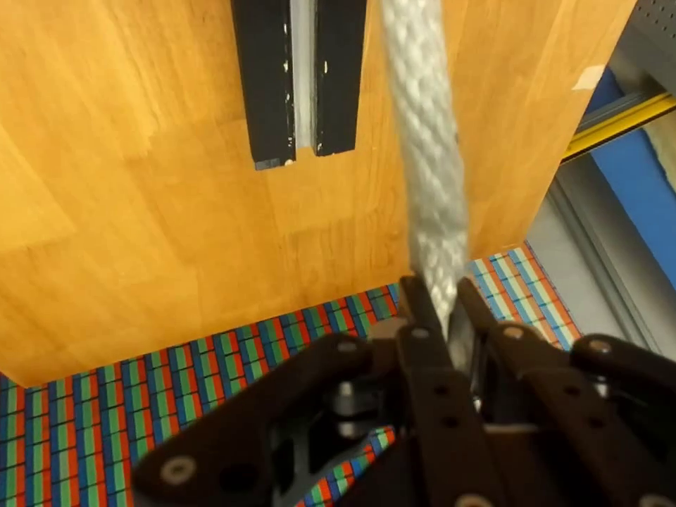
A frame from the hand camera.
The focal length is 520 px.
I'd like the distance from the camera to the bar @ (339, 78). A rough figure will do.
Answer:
29 centimeters
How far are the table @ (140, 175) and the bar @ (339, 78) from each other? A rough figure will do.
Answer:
17 centimeters
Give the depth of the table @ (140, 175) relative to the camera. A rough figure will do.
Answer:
38 centimeters
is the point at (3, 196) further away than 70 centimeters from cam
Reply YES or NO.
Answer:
NO
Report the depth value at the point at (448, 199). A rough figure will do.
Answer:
15 centimeters
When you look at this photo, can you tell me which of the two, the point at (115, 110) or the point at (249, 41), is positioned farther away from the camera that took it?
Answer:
the point at (115, 110)
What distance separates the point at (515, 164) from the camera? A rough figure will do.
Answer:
51 centimeters
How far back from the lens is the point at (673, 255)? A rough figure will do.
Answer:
103 centimeters
